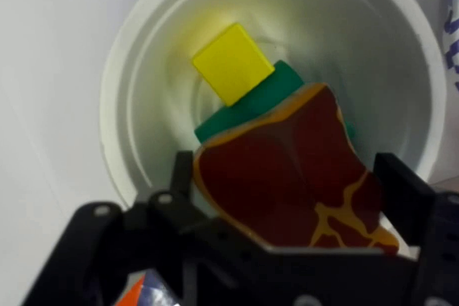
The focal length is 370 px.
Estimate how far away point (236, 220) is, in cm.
14.3
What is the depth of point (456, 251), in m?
0.087
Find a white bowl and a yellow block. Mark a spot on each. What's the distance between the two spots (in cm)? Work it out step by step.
White bowl: pixel (329, 14), depth ≈ 18.4 cm
Yellow block: pixel (232, 63), depth ≈ 18.9 cm
Offset in the image plane ≈ 5.4 cm
Depth offset = 18.9 − 18.4 = 0.5 cm
Distance = √(offset in the image plane² + depth offset²) = √(5.4² + 0.5²) = 5.4 cm
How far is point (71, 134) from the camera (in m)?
0.226
